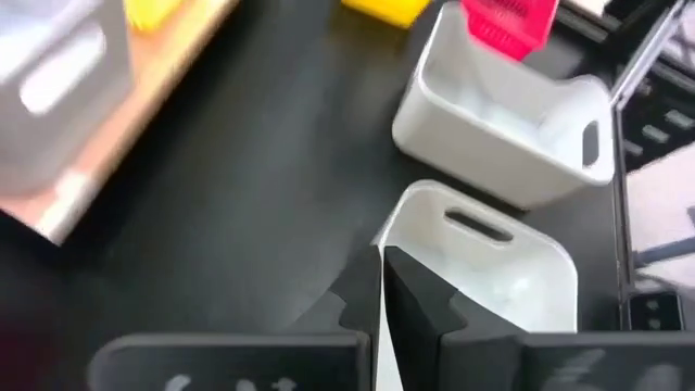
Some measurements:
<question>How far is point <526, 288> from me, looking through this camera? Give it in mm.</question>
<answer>274</answer>
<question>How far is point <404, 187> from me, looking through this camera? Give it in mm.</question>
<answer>340</answer>
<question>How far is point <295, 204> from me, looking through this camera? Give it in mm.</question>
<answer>301</answer>
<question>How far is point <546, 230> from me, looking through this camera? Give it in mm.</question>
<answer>370</answer>
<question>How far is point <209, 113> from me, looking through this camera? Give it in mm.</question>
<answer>312</answer>
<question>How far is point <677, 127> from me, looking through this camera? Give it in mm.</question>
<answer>596</answer>
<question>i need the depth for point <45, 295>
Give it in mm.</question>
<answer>225</answer>
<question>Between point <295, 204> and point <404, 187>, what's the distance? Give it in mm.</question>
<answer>107</answer>
